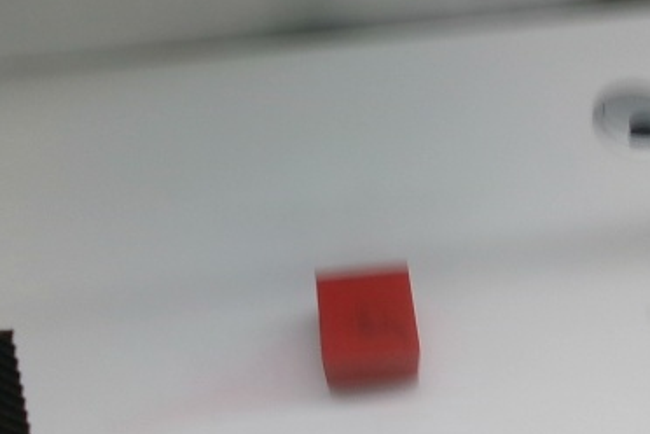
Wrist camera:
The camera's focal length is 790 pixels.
how far r the fingers from the red cube
[metres]
0.290 m
